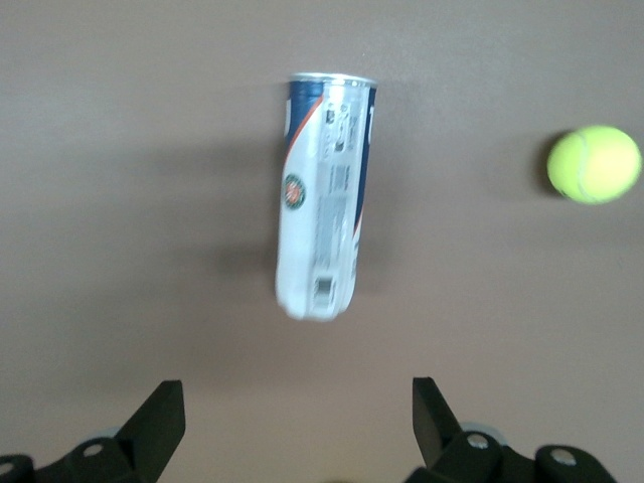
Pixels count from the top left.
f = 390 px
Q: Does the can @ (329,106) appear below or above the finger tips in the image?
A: above
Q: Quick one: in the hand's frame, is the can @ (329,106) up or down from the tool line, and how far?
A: 15.0 centimeters up
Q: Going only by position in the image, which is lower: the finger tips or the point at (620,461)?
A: the point at (620,461)
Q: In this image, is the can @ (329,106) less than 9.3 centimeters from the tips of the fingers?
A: no
